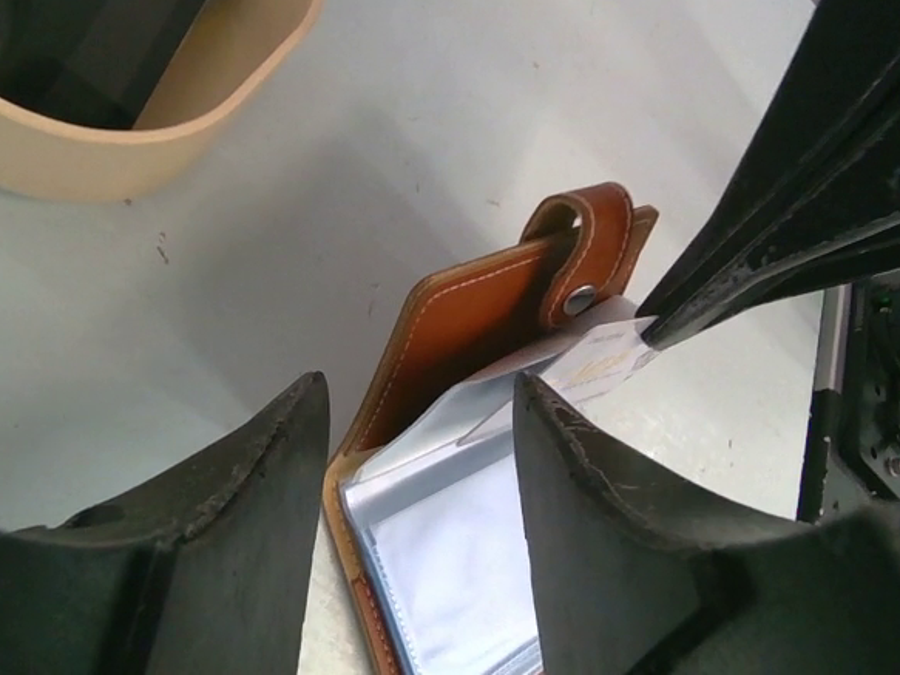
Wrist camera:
Question: In photo terms, if a rope tied to the tan tray @ column 48, row 158 is pulled leftwards, does the tan tray @ column 48, row 158 move toward the centre or away from the centre?
Options: away from the centre | toward the centre
Answer: away from the centre

Question: If someone blew on the tan tray @ column 48, row 158 from the side facing away from the middle of the photo, which way would it drift in the image, right or left?
Options: left | right
Answer: right

